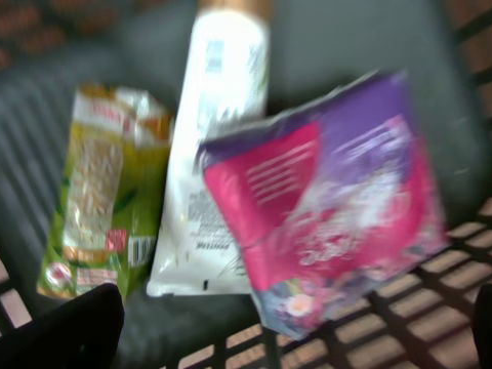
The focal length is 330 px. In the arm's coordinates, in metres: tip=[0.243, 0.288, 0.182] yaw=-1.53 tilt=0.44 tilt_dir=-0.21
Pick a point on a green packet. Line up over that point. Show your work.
Green packet: pixel (107, 215)
Spot straight below the gripper: (269, 240)
Error right in the picture: about -0.099 m
Error up in the picture: about 0.011 m
Picture right, in the arm's axes = (cos(yaw), sin(yaw)) = (cos(-1.53), sin(-1.53)) = (0.041, -0.999)
Picture up, in the arm's axes = (-sin(yaw), cos(yaw)) = (0.999, 0.041)
Move = error right * picture right + error up * picture up = -0.099 * (0.041, -0.999) + 0.011 * (0.999, 0.041) = (0.007, 0.099) m
Goal = tip + move = (0.243, 0.288) + (0.007, 0.099) = (0.250, 0.387) m
Length of the move = sqrt(0.007^2 + 0.099^2) = 0.099 m
Lined up before the move (within 0.02 m)? 0.099 >= 0.02, so no
